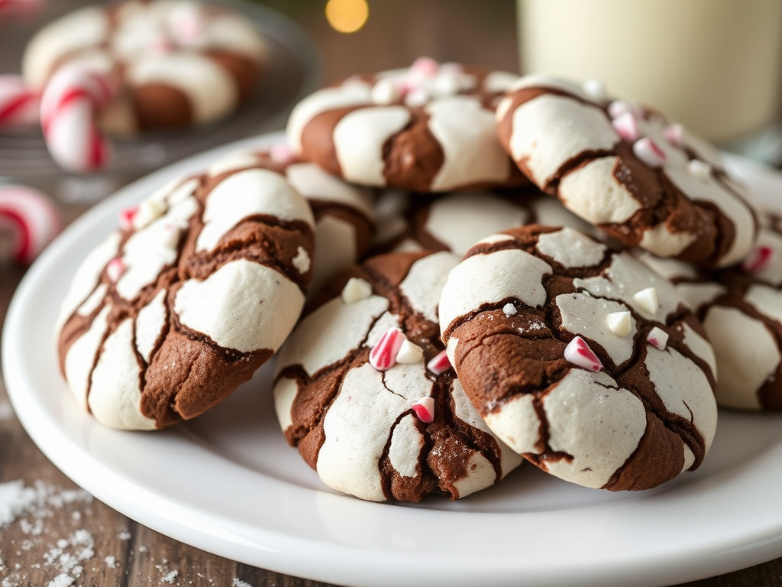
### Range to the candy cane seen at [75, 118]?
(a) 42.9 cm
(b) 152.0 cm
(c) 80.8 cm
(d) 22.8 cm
(a)

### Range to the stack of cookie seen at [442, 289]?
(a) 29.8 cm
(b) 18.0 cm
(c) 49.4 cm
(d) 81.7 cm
(a)

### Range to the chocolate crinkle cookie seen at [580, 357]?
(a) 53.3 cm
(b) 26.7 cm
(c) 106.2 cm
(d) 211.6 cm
(b)

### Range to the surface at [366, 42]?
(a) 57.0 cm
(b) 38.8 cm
(a)

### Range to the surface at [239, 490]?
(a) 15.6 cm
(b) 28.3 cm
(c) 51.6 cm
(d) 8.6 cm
(b)

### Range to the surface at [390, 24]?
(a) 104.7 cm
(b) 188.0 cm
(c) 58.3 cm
(c)

